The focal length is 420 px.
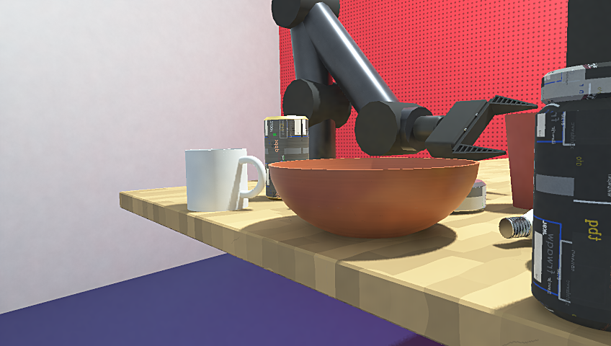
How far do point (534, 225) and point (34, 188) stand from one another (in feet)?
8.96

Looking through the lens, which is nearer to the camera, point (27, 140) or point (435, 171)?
point (435, 171)

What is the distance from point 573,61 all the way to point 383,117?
0.45 metres

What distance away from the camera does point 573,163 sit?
186 mm

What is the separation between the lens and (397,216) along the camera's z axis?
0.33 meters

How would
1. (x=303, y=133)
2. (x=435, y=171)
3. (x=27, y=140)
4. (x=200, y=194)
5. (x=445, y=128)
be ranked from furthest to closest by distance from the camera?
1. (x=27, y=140)
2. (x=445, y=128)
3. (x=303, y=133)
4. (x=200, y=194)
5. (x=435, y=171)

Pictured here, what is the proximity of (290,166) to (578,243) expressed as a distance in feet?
1.00

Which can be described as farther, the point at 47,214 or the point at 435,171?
the point at 47,214

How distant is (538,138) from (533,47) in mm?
2659

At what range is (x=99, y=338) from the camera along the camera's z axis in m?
1.97

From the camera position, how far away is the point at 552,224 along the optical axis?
0.644 feet

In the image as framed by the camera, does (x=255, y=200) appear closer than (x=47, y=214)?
Yes

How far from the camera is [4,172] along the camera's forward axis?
2275 millimetres

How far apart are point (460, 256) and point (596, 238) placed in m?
0.13

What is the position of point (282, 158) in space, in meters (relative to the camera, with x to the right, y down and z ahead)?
(-0.033, -0.021, 0.599)

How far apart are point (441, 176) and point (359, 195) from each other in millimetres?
64

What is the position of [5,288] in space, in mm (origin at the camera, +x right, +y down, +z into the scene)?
(-1642, 633, 2297)

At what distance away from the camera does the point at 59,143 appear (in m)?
2.47

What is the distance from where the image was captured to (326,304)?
91.54 inches

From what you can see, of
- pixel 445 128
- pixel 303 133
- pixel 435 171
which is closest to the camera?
pixel 435 171

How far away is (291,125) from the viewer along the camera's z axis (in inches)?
23.47

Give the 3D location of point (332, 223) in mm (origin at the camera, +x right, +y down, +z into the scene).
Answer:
(22, 42, 348)

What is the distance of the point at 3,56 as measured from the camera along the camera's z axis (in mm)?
2251
